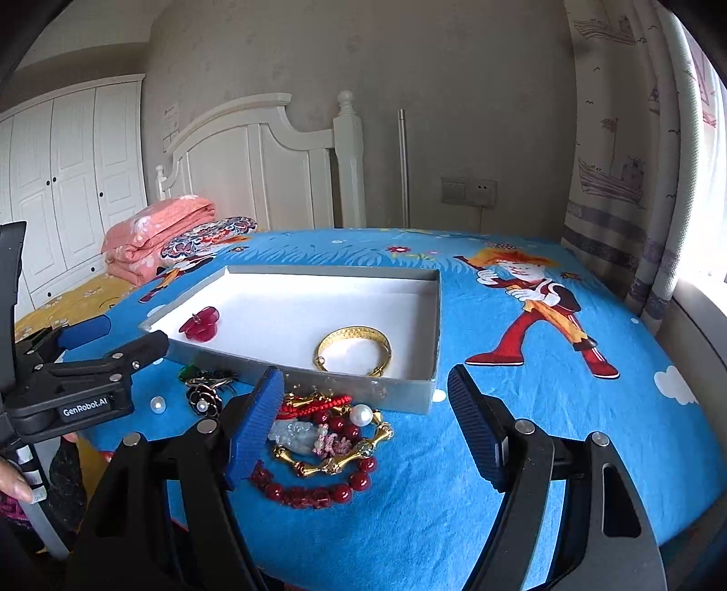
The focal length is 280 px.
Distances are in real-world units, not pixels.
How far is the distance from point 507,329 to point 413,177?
28.68 inches

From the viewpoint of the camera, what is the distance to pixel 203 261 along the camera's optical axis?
1.660 ft

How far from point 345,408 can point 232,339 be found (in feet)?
0.50

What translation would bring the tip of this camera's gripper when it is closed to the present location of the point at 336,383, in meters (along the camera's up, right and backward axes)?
(-0.017, -0.020, -0.045)

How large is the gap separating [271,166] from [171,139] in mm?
1083

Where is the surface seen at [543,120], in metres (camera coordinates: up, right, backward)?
(0.528, 0.523, -0.571)

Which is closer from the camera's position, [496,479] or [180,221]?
[496,479]

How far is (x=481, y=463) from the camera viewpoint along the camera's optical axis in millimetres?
69

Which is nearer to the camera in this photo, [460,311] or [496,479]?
[496,479]

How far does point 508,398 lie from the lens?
0.17m

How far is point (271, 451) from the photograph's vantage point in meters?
0.15

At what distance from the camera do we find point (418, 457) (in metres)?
0.14

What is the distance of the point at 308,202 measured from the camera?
100.3 centimetres

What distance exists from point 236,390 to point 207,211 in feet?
4.40

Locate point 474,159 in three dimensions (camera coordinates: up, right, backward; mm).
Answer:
(430, 332, -731)

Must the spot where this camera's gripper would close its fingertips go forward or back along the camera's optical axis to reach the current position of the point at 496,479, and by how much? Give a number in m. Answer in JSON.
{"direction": "back", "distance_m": 0.069}

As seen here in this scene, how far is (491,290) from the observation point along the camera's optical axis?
325 mm

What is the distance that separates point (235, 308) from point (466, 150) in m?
0.78

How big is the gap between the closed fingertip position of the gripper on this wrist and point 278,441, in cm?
7.0

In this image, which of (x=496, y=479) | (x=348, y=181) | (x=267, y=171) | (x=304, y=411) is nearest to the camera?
(x=496, y=479)

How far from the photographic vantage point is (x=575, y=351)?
8.10 inches

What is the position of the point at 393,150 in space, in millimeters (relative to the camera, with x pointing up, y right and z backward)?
(494, 91, -827)

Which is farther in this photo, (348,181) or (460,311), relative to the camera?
(348,181)

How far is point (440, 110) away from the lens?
70.2cm

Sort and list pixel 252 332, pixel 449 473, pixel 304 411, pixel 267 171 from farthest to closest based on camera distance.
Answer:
pixel 267 171 → pixel 252 332 → pixel 304 411 → pixel 449 473

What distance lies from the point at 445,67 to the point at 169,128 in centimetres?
174.5

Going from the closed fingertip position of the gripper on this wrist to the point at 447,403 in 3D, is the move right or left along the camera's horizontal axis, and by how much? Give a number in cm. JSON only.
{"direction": "right", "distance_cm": 5.6}
